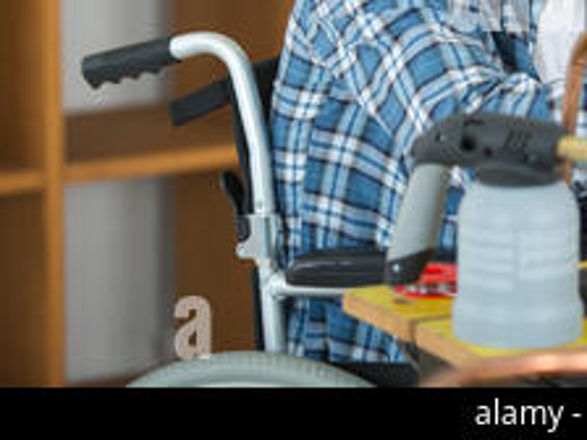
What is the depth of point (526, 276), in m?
2.334
